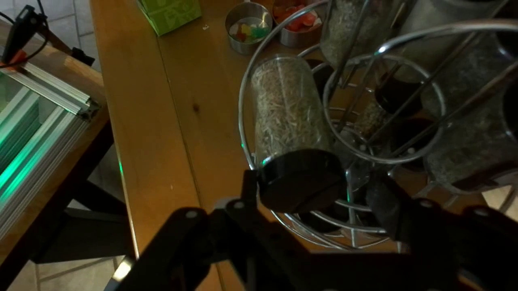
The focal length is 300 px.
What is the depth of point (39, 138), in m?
0.453
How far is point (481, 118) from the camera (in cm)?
14.0
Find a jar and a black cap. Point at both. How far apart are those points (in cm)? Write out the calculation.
Jar: at (297, 163), depth ≈ 13.8 cm
Black cap: at (301, 179), depth ≈ 13.8 cm
Difference in the image plane ≈ 0.8 cm
Depth difference = 13.8 − 13.8 = 0.0 cm
Distance = √(difference in the image plane² + depth difference²) = √(0.8² + 0.0²) = 0.8 cm
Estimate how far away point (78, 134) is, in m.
0.483
